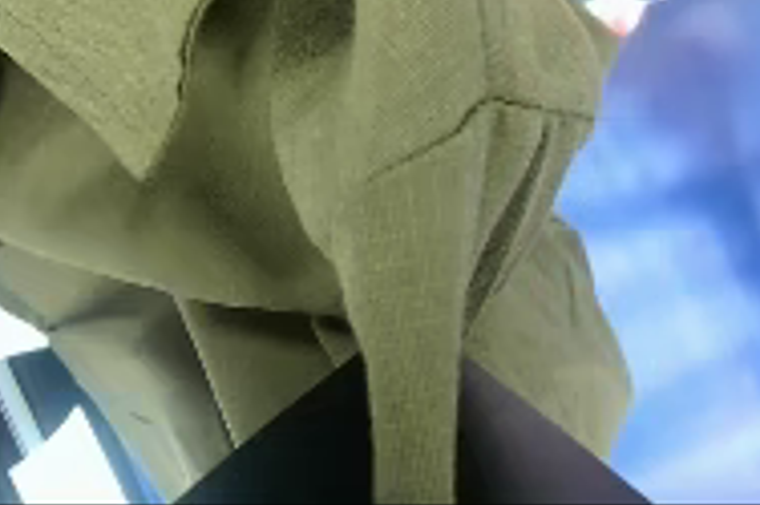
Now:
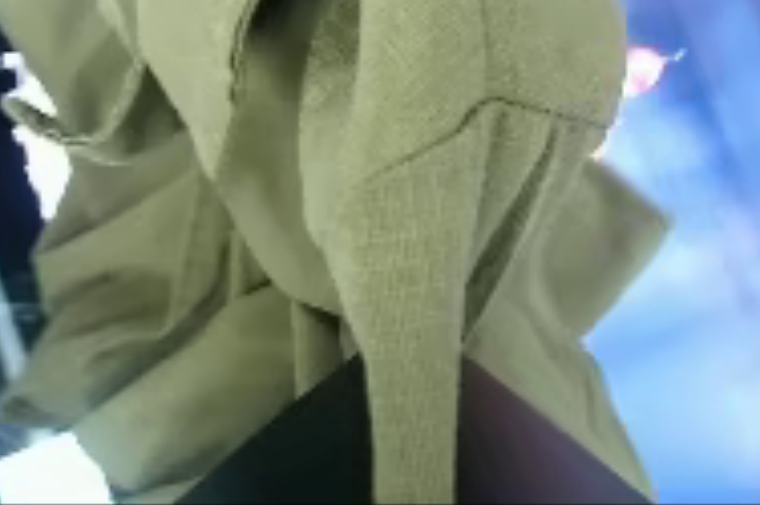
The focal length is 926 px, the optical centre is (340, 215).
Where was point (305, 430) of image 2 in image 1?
on the gripper
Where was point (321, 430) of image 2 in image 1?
on the gripper
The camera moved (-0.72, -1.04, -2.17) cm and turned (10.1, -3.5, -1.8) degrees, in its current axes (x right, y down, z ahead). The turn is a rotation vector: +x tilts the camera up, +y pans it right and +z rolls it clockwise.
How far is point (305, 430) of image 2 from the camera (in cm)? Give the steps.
In image 1: it moves with the camera, so can't triangulate
Depth ≈ 11.9 cm
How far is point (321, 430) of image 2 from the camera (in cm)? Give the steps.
In image 1: it moves with the camera, so can't triangulate
Depth ≈ 11.9 cm
